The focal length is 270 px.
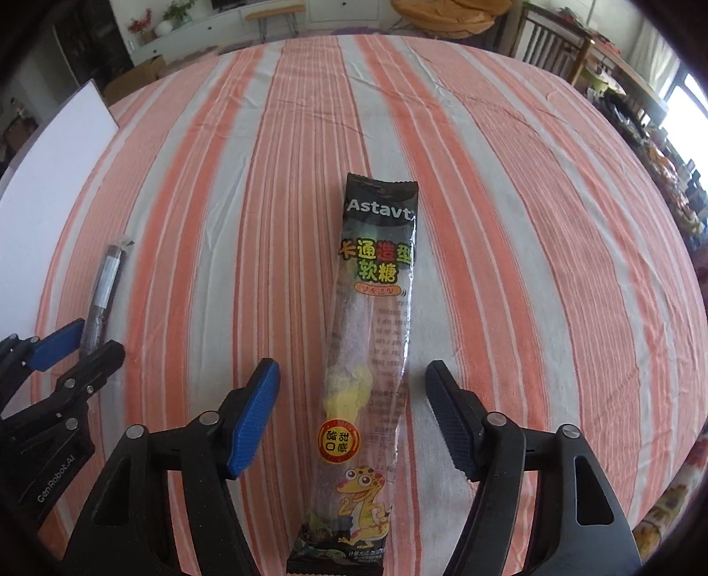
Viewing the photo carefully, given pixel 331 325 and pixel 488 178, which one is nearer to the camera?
pixel 331 325

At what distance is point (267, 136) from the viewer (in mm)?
183

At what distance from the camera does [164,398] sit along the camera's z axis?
0.114 m

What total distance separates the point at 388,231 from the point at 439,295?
41 mm

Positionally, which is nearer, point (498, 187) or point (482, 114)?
point (498, 187)

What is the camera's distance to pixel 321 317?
13.1cm

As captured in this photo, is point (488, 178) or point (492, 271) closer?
point (492, 271)

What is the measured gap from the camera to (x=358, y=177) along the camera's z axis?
15.1 centimetres

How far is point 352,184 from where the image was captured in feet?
0.480

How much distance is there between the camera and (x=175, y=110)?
0.217 metres

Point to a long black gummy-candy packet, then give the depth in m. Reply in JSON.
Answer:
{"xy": [376, 319], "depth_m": 0.121}

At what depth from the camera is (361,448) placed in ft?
0.317

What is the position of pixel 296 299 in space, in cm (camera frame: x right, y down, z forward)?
(-2.7, 0.3, 13.5)

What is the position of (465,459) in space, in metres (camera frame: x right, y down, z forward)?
(0.035, 0.050, 0.065)

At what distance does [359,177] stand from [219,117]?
172 mm

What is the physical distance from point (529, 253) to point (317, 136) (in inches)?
6.67

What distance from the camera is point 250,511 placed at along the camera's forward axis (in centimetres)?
9.4

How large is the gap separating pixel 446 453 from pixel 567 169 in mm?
262

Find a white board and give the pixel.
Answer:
(53, 155)
